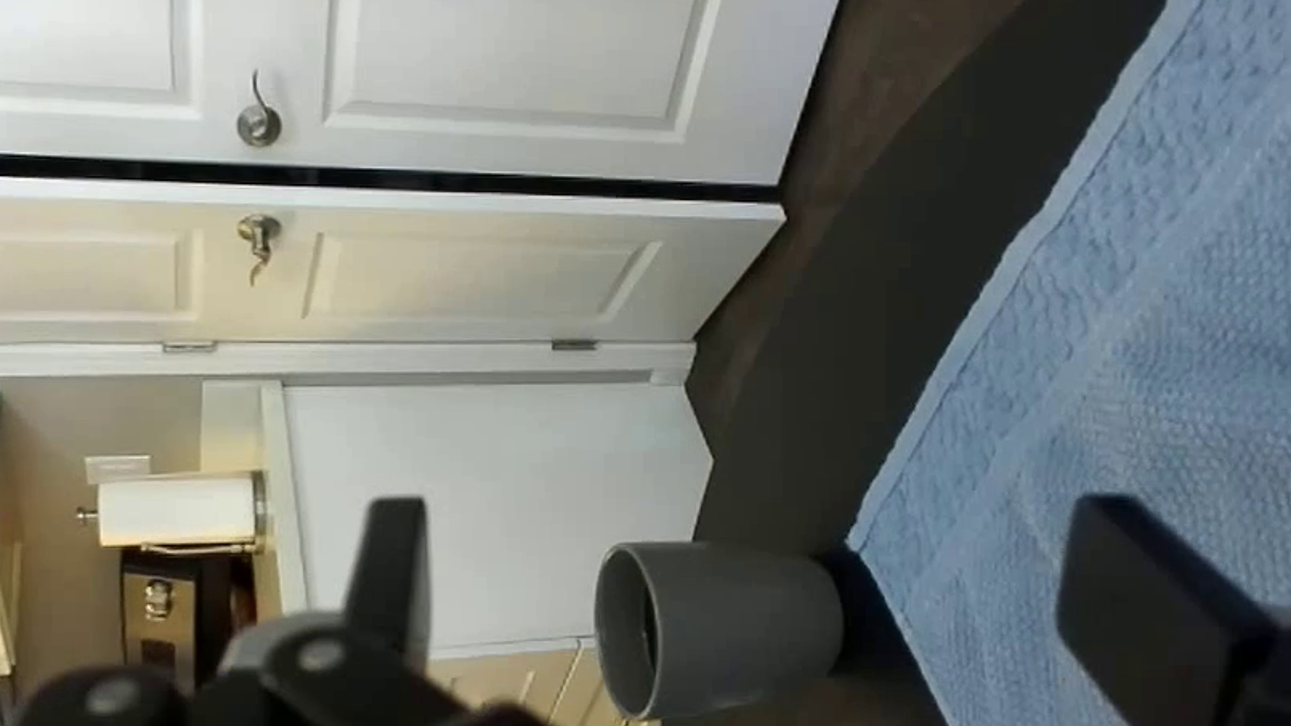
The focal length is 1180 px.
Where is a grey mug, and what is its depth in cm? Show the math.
Location: (744, 627)
Opposite edges: (594, 631), (845, 631)
Apparent size = 845 - 594 = 251 px
True size ~ 13.0 cm
Distance = focal length * true size / apparent size = 1180 * 13.0 / 251 = 61.1 cm
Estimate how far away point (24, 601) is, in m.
2.630
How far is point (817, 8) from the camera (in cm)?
194.3
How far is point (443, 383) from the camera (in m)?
2.438
